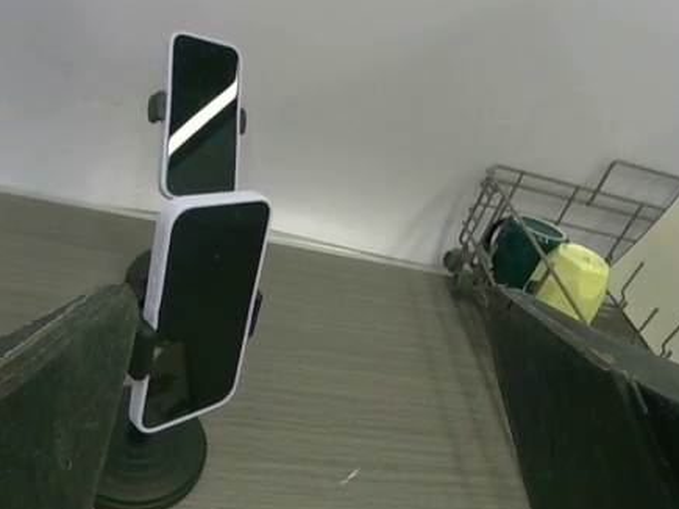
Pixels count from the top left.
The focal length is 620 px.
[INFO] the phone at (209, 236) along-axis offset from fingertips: 128 mm
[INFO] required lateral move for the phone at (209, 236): left
